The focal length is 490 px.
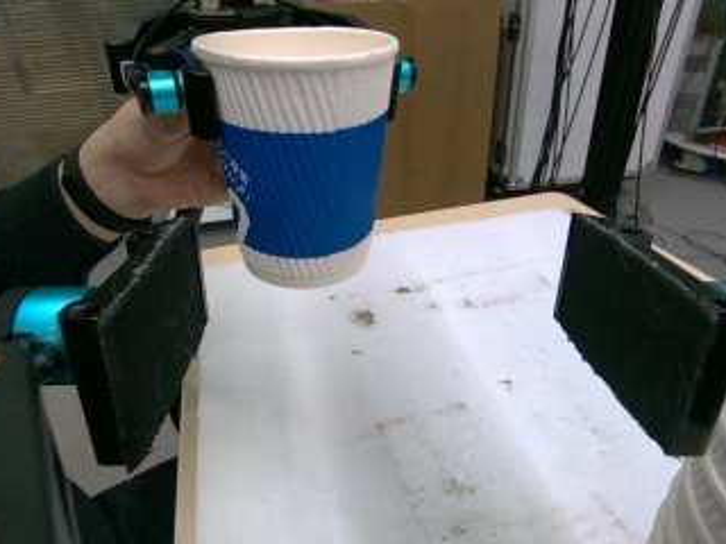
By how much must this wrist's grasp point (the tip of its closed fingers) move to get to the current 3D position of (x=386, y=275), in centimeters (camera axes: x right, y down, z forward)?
(2.4, -0.2, 47.1)

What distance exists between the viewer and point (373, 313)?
20.43 inches

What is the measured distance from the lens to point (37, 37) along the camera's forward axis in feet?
6.617

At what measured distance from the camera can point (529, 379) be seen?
1.400ft

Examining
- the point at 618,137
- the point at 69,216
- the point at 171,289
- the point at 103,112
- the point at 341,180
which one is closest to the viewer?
the point at 171,289

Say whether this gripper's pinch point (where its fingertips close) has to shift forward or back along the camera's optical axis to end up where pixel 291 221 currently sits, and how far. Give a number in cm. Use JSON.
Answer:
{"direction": "forward", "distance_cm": 7.3}

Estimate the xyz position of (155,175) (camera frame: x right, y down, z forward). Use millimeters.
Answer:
(-127, -59, 297)

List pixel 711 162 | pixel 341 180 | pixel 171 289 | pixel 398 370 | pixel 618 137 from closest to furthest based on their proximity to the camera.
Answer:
1. pixel 171 289
2. pixel 341 180
3. pixel 398 370
4. pixel 618 137
5. pixel 711 162

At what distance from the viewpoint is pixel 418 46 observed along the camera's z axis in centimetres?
194.0

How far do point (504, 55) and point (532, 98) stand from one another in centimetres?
22.8

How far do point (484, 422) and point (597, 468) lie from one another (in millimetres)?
82

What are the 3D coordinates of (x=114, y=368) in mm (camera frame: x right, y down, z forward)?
(-36, 14, 71)

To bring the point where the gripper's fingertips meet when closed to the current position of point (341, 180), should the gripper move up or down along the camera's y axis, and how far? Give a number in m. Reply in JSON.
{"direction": "up", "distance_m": 0.040}

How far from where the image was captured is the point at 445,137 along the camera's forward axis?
2157mm

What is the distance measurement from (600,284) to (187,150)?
249mm

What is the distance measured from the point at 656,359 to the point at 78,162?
1.054 feet

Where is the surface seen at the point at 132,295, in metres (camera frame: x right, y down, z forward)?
(-0.036, 0.004, 0.076)

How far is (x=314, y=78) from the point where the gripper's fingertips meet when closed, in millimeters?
80

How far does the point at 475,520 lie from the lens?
318 millimetres

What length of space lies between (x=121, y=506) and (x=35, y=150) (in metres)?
2.380

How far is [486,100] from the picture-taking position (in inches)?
83.53

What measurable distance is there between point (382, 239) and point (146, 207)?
39.0 centimetres

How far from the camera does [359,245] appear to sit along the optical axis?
0.676ft

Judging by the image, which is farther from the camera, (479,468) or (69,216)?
(479,468)

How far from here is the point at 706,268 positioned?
2.007 meters

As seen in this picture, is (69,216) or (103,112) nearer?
(69,216)

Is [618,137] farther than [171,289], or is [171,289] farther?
[618,137]
